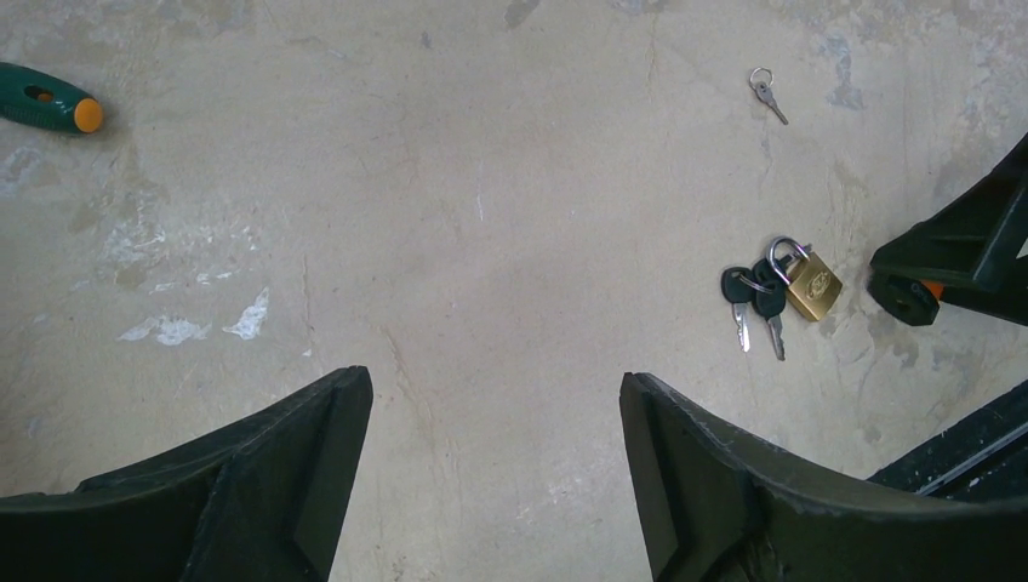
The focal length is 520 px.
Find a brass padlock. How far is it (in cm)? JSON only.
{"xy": [815, 285], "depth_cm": 34.2}
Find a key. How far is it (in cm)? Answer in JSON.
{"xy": [737, 291], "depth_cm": 33.6}
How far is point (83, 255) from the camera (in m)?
0.265
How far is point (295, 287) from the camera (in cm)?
28.5
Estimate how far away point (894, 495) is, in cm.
6.7
